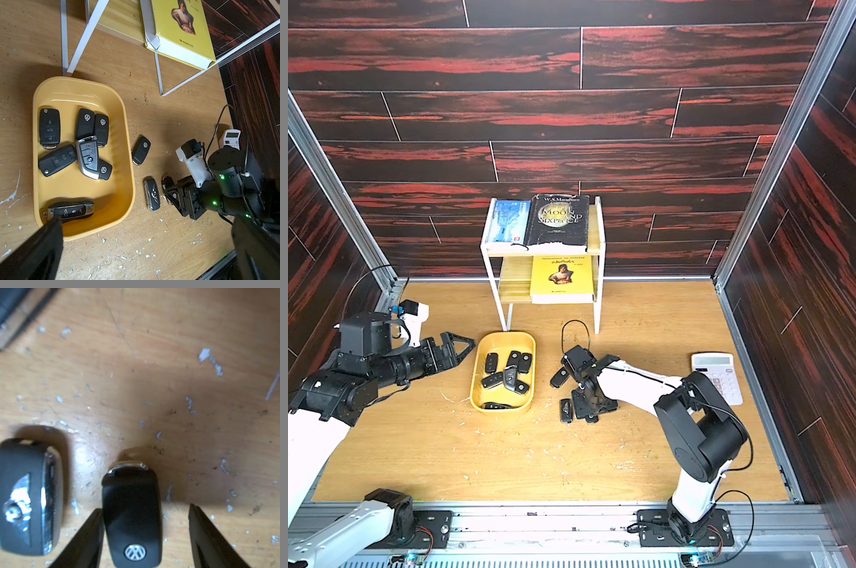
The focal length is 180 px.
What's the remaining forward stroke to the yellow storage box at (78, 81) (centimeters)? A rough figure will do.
27 cm
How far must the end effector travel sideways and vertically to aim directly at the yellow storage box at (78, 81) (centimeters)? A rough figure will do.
13 cm to the left; 1 cm up
